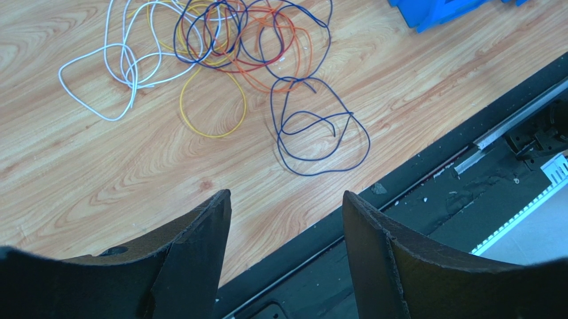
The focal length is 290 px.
In this photo, does point (447, 226) lie less than 90 centimetres from the point the shot was taken from?
Answer:
yes
What is the depth value of point (244, 46), in centimeters? A rough figure will do. Don't use digits.
Answer:
thirty-nine centimetres
depth from camera for point (532, 285)
Report lengths in centimeters. A rough figure will do. Don't use digits.
Answer:
four centimetres
Please tell me the depth of point (488, 184) as seen from the camera. Report lengths in centimeters. A rough figure will do. Don't use digits.
Answer:
forty-two centimetres
Report the depth value at point (295, 196). Report lengths in centimeters. A rough figure will do. Don't use digits.
Answer:
thirty-eight centimetres
Looking at this photo, what's the depth of point (50, 134), in centimeters? A rough figure will do. Don't use digits.
Answer:
thirty-four centimetres
